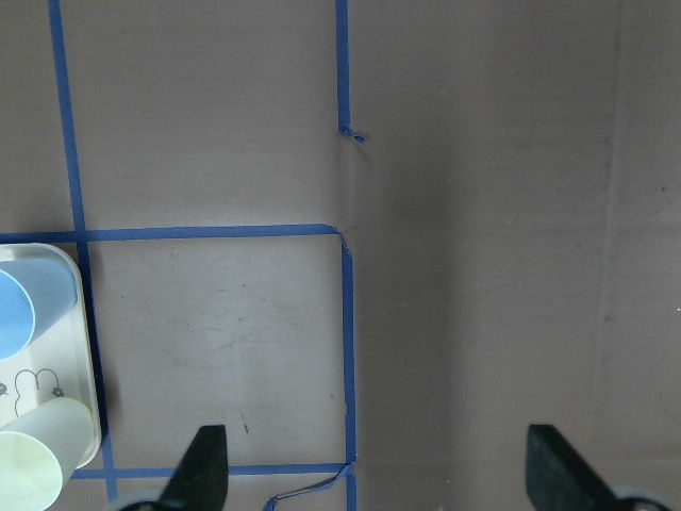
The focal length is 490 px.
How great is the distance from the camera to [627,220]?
1.472 feet

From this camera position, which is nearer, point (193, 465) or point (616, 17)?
point (193, 465)

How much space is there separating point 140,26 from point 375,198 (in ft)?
0.803

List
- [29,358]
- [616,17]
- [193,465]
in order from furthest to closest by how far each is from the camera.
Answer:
[29,358]
[616,17]
[193,465]

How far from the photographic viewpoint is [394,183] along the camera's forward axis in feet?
1.442

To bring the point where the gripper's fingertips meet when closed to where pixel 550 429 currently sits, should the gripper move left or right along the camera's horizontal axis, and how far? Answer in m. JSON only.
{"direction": "right", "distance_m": 0.047}

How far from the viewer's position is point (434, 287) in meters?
0.458

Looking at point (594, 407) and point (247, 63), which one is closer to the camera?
point (247, 63)

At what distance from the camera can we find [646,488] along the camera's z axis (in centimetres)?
50.0

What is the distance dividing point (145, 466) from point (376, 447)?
0.230 m

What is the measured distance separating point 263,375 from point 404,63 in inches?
12.23

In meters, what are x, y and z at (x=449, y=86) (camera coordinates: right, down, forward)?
(0.091, -0.147, 0.424)

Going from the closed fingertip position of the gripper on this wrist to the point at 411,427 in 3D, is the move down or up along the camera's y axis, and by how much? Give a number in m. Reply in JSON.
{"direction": "down", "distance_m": 0.109}

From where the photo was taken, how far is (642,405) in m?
0.483

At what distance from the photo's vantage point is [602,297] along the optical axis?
18.17 inches

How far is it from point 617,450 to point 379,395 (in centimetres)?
24.7

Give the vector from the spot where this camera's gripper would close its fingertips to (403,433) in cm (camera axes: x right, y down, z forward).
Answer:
(4.7, 11.6, 32.5)

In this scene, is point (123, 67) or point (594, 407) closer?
point (123, 67)

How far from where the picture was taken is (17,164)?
43.3 cm

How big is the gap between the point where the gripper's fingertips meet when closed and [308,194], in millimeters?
306

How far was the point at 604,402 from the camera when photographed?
1.581 feet

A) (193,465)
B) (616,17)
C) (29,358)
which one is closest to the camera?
(193,465)

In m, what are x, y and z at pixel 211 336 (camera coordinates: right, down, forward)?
(-0.124, 0.075, 0.464)

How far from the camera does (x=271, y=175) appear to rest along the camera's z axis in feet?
1.433

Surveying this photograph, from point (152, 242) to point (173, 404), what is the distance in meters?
0.159

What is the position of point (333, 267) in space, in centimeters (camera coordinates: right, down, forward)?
(-0.9, 0.9, 45.3)

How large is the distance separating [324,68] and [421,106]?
0.090 metres
